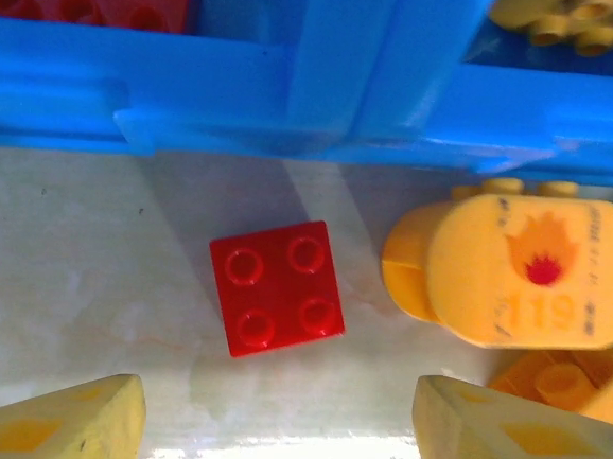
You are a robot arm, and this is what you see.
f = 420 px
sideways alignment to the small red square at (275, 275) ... 0.1 cm to the left
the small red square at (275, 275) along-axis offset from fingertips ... 2.0 cm
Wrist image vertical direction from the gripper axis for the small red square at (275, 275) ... Up
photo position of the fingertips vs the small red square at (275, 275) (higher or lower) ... Lower
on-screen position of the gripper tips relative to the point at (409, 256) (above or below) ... Below
